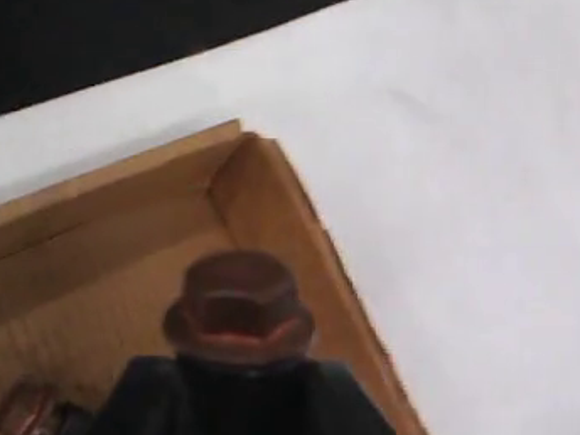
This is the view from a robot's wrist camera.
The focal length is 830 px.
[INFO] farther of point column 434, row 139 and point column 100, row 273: point column 434, row 139
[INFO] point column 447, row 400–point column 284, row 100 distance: 11.5 centimeters
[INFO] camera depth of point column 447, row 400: 28.9 centimeters
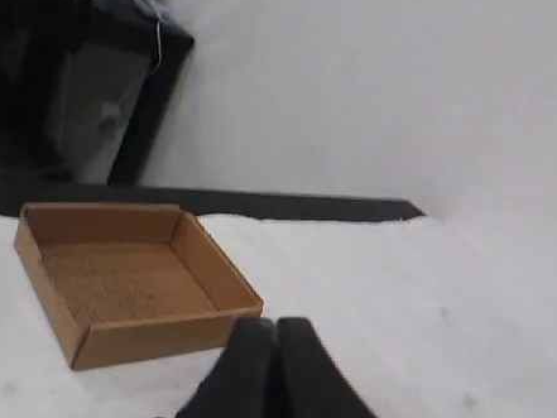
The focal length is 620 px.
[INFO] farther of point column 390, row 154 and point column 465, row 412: point column 390, row 154
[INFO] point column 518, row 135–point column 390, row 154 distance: 22.0 centimeters
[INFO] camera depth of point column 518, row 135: 88.6 centimeters
